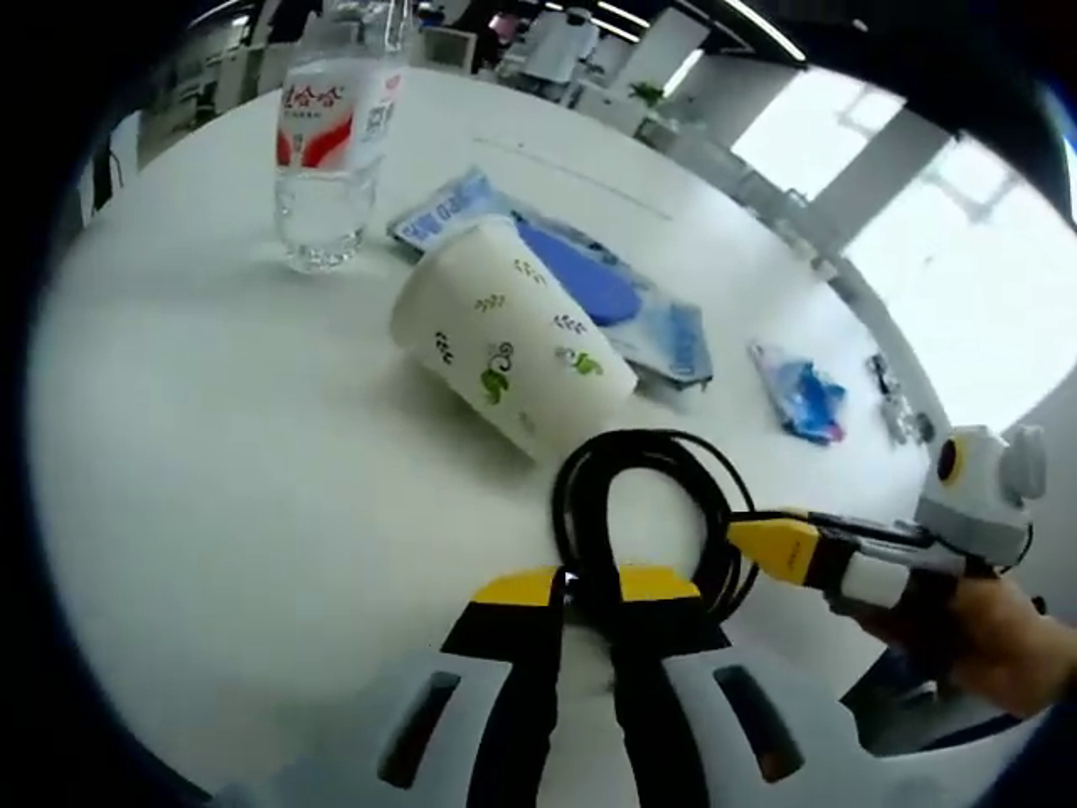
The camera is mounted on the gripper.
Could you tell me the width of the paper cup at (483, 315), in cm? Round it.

5 cm

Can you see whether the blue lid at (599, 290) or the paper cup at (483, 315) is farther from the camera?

the blue lid

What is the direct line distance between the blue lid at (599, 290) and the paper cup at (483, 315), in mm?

139 mm

